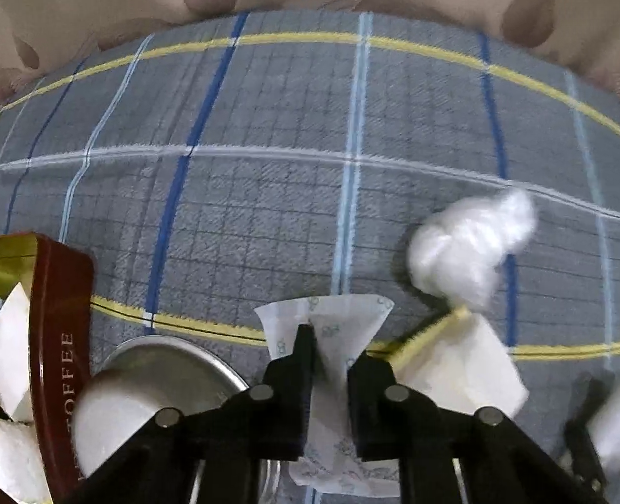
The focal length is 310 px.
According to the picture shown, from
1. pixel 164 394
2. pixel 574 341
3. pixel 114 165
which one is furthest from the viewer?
pixel 114 165

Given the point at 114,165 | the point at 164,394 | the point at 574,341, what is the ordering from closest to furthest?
the point at 164,394
the point at 574,341
the point at 114,165

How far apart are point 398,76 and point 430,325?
0.566 ft

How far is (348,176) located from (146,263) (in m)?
0.132

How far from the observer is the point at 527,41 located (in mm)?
180

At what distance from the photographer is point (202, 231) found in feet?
0.557

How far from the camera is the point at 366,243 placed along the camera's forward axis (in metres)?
0.164

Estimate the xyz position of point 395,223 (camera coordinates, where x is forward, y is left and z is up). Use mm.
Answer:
(166, -48, 16)

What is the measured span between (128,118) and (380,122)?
0.194 meters

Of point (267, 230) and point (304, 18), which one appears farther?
point (304, 18)

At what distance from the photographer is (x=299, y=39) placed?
19.9 centimetres

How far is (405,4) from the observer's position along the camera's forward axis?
18.6 cm

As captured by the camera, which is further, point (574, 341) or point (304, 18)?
point (304, 18)

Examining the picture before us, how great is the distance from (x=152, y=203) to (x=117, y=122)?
0.315 ft

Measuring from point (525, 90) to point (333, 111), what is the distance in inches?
6.74

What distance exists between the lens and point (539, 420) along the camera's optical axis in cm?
12.8

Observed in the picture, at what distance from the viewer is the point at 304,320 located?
0.131 meters

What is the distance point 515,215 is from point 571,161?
0.398 feet

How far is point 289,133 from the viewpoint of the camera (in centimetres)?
18.4

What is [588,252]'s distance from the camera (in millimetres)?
153

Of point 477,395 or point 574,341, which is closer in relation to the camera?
point 477,395

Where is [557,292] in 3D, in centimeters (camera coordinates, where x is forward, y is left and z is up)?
(14.9, -16.0, -2.7)

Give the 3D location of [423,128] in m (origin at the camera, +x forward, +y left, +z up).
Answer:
(0.181, -0.075, 0.082)
